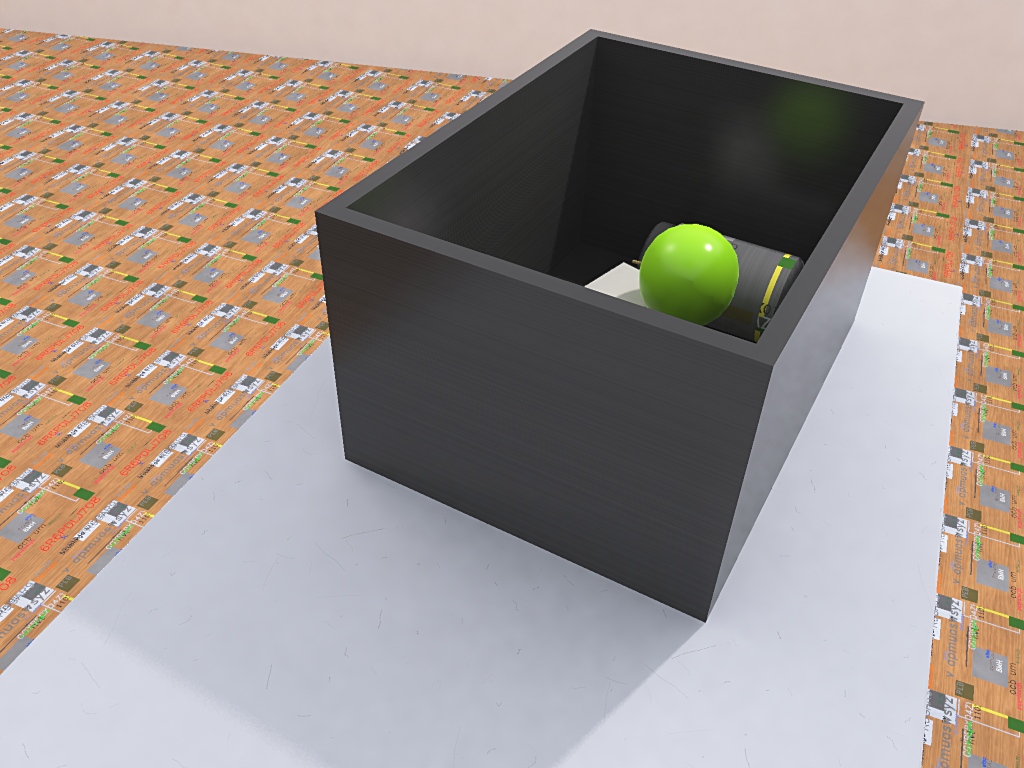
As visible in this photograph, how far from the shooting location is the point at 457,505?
0.690 meters

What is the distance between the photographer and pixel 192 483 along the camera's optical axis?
2.321 ft

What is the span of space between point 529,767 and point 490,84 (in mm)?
2894

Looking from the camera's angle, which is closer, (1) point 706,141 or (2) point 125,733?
(2) point 125,733

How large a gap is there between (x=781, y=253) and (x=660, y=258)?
0.561 feet

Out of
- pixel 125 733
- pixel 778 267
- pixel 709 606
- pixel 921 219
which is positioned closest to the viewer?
pixel 125 733

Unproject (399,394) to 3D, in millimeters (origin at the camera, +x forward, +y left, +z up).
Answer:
(652, 79, -7)

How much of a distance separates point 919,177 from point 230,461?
8.277 feet

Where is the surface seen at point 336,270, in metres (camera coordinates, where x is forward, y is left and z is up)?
(0.612, 0.115, 0.075)

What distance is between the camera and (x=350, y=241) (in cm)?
59.0

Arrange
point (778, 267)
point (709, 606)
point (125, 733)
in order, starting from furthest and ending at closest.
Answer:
1. point (778, 267)
2. point (709, 606)
3. point (125, 733)

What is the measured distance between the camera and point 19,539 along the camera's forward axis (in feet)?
5.219

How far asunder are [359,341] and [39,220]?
6.939ft

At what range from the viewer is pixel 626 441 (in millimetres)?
565

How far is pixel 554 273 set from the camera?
0.939 m

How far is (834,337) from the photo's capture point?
29.74 inches

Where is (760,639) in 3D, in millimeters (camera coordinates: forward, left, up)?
(613, -164, -168)

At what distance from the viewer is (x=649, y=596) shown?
63.7cm

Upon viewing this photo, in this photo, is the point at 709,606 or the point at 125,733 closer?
the point at 125,733

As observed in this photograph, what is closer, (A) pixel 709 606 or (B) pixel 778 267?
(A) pixel 709 606

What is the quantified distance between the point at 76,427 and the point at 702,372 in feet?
5.291

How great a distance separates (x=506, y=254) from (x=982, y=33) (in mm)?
2627

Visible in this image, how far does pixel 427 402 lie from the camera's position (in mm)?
641
